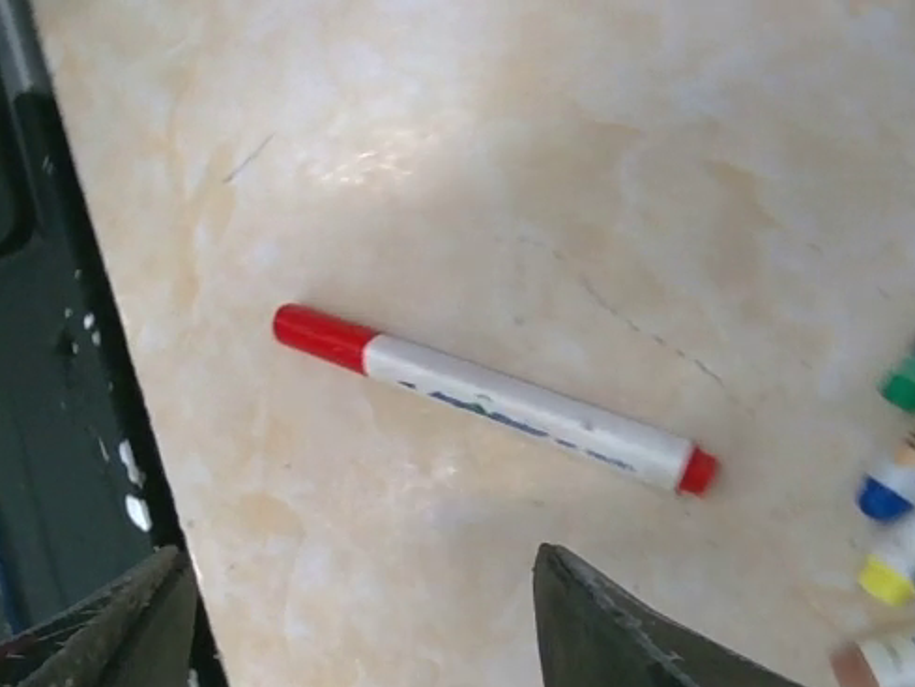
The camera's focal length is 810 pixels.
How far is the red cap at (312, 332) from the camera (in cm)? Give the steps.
Physical span ≈ 2.7 cm
Edge pixels: (274, 320), (363, 350)
Span in the image = √((363 − 274)² + (350 − 320)²) = 94 px
Distance = focal length × physical span ÷ span in the image = 810 × 2.7 ÷ 94 = 23.3 cm
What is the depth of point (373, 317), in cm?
22.8
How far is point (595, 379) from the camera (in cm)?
20.7
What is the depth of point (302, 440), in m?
0.237
